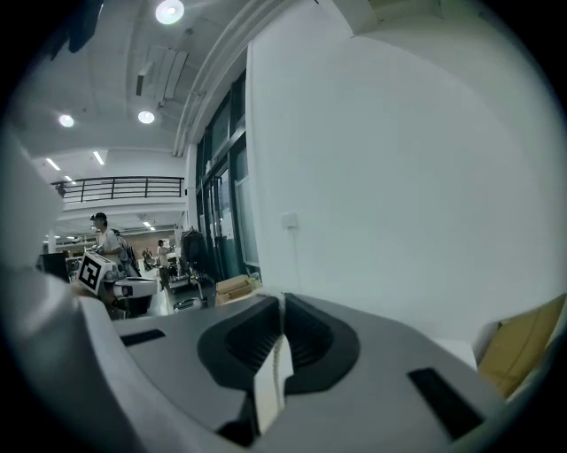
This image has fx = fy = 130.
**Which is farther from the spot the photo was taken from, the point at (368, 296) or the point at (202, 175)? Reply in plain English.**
Ranking the point at (368, 296) and the point at (202, 175) by depth, the farther comes out as the point at (202, 175).

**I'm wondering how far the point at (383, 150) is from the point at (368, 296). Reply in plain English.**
In the real scene, the point at (368, 296) and the point at (383, 150) are separated by 25 inches, point to point.

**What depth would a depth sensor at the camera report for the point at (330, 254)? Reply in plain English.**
From the viewpoint of this photo, the point at (330, 254) is 26 inches away.

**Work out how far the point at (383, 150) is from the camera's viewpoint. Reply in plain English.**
The scene depth at the point at (383, 150) is 17 inches.

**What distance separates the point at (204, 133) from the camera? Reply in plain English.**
From where the picture was taken, the point at (204, 133) is about 129 inches away.

